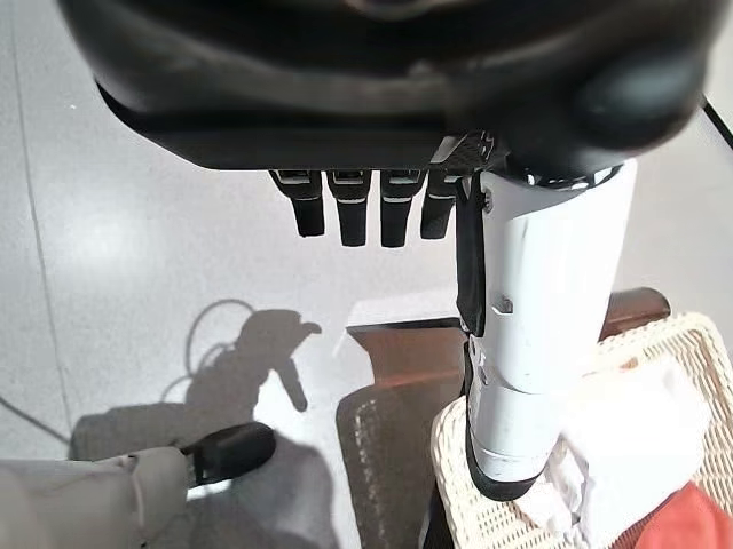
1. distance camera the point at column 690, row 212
Around 123.4 centimetres.
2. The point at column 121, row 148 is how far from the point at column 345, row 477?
Close to 64.6 centimetres.
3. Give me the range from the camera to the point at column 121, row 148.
Roughly 62.4 centimetres from the viewpoint.
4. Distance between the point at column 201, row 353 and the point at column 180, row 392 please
Around 5.9 centimetres.
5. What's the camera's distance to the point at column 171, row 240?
Somewhere near 60.3 centimetres.
